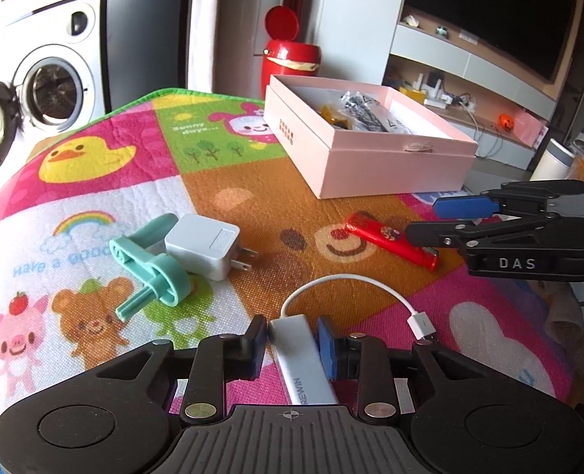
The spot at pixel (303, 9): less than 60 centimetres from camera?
No
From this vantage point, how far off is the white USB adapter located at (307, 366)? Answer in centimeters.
12.9 centimetres from the camera.
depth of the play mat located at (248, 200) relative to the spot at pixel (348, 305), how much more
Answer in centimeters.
About 6.8 centimetres further away.
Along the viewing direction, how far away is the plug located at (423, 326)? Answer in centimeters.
Approximately 17.4 centimetres.
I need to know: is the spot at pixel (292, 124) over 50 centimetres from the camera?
No
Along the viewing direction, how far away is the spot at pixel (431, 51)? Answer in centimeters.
The spot at pixel (431, 51) sits about 148.2 centimetres away.
